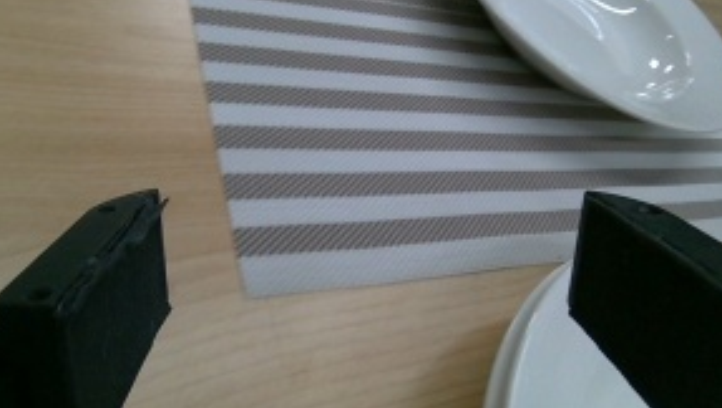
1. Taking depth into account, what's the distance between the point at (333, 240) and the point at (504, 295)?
approx. 0.074 metres
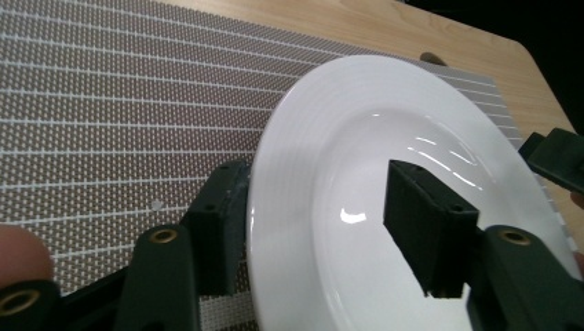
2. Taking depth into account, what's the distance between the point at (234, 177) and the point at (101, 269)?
approx. 0.064 metres
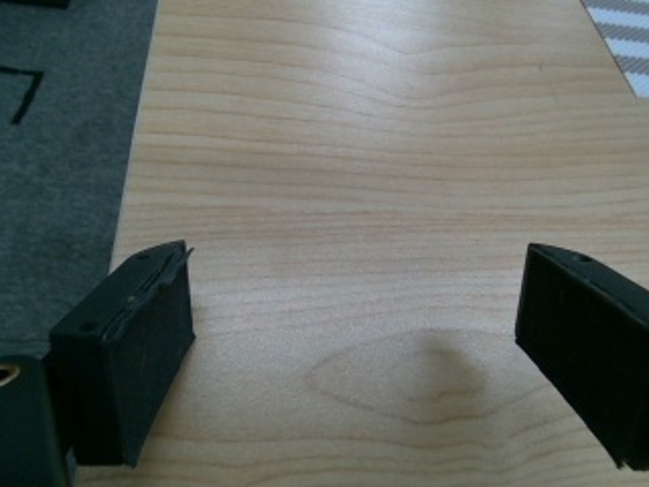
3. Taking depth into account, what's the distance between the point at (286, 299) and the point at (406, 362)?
approx. 0.034 metres
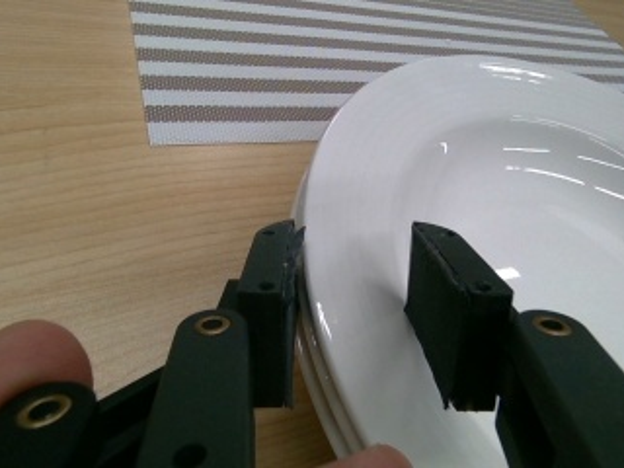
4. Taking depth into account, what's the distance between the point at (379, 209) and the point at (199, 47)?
approx. 0.172 metres
